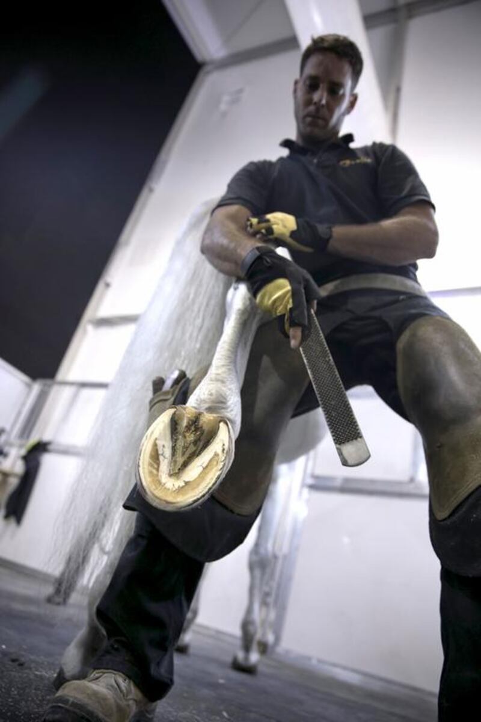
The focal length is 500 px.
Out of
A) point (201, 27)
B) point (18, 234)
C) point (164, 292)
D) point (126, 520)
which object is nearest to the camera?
point (126, 520)

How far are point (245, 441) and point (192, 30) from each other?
24.0 ft

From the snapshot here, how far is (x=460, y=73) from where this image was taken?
167 inches

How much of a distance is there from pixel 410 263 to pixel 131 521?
889mm

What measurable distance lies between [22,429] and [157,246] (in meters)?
2.34

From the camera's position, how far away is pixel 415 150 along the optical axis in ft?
13.0

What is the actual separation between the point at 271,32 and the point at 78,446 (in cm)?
561

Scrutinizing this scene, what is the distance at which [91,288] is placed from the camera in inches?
207

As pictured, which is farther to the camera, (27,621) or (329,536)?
(329,536)

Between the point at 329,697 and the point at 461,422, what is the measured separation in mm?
1293

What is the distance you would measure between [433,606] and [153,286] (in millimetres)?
3666

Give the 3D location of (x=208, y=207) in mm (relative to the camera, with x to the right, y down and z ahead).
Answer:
(-119, -571, 1854)

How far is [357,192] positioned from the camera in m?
1.32

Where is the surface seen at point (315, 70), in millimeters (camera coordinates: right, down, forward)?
(213, -825, 1419)

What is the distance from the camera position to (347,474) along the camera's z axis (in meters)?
3.10

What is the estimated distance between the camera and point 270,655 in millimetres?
2695

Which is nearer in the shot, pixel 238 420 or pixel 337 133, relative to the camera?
pixel 238 420

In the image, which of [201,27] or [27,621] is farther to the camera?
[201,27]

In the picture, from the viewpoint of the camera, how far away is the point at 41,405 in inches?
194

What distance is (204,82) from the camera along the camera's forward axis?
6938 mm

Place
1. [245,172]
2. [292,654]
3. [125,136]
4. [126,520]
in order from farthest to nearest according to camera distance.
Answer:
[125,136] → [292,654] → [245,172] → [126,520]

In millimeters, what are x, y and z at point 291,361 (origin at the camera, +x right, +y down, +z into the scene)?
(107, 2, 1036)

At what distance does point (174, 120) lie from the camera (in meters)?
6.56
